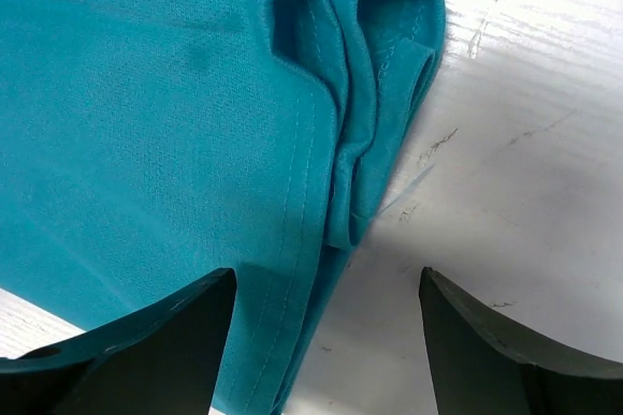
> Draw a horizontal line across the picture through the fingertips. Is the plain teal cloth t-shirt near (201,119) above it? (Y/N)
Y
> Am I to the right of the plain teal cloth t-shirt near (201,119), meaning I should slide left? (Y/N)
Y
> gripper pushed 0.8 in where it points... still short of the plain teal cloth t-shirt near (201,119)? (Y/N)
Y
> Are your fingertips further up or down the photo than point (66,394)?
up
